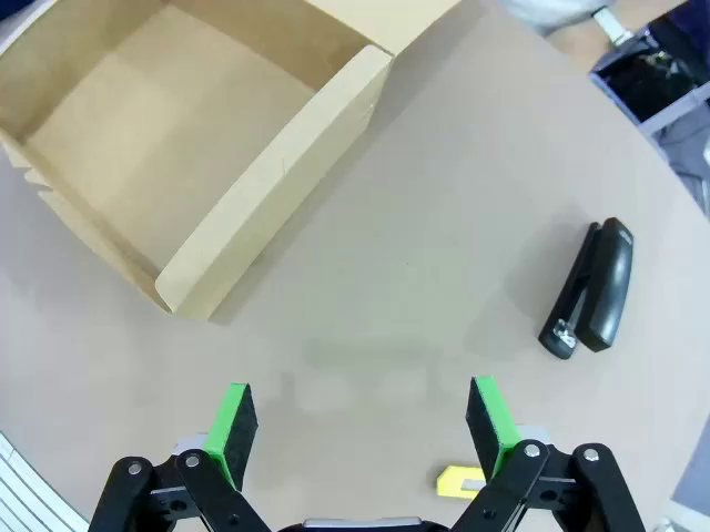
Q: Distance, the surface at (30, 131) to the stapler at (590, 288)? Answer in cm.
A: approximately 46.1 centimetres
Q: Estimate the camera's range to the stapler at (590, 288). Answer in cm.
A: approximately 25.7 centimetres
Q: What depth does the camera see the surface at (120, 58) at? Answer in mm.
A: approximately 267 millimetres
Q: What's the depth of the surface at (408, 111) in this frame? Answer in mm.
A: approximately 295 millimetres
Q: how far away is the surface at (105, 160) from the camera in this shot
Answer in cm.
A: approximately 25.2 centimetres
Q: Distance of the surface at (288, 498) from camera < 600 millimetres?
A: yes
